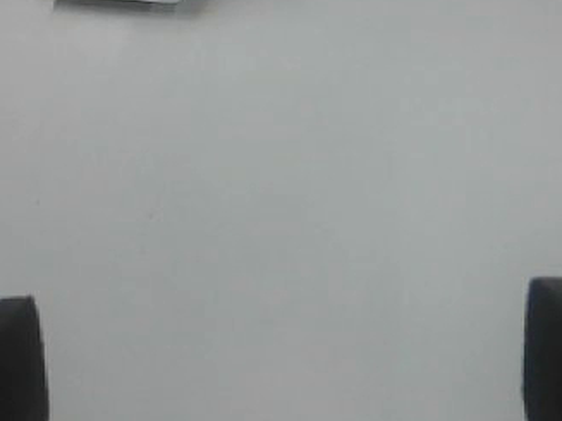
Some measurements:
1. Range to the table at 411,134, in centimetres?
48.2cm
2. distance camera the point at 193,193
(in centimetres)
45.2cm
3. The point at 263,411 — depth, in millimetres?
382mm
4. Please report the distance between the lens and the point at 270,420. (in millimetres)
379mm
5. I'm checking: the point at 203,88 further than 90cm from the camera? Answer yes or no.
No
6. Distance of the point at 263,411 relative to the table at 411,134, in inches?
7.2in
